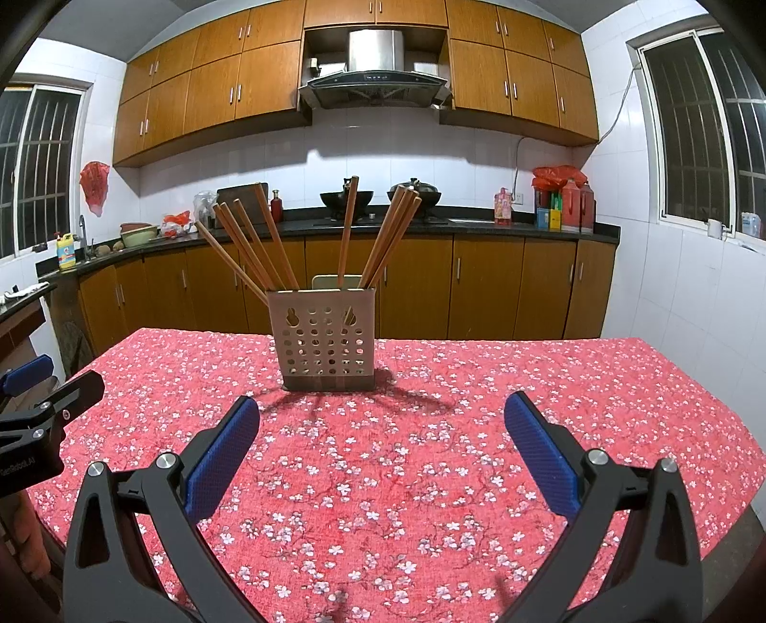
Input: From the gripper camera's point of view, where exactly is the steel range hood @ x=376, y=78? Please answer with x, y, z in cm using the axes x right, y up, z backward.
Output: (-3.3, 129.2, -127.3)
